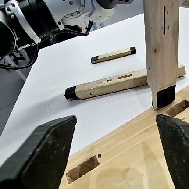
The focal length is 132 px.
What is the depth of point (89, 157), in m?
0.163
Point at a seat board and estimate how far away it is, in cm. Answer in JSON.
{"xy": [142, 165], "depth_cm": 13.6}
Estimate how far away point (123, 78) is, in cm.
27.3
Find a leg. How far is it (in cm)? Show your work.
Location: (160, 39)
Edge pixels: (146, 53), (177, 53)
Size in pixels = 177 - 146 = 31 px
True size ≈ 3.6 cm
Depth = focal length · true size / size in pixels = 132 · 3.6 / 31 = 15.3 cm
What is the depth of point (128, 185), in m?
0.127
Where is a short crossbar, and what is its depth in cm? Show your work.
Location: (113, 55)
Edge pixels: (90, 61), (135, 50)
Size in pixels = √((135 - 90)² + (61 - 50)²) = 46 px
True size ≈ 14.2 cm
Depth = focal length · true size / size in pixels = 132 · 14.2 / 46 = 40.7 cm
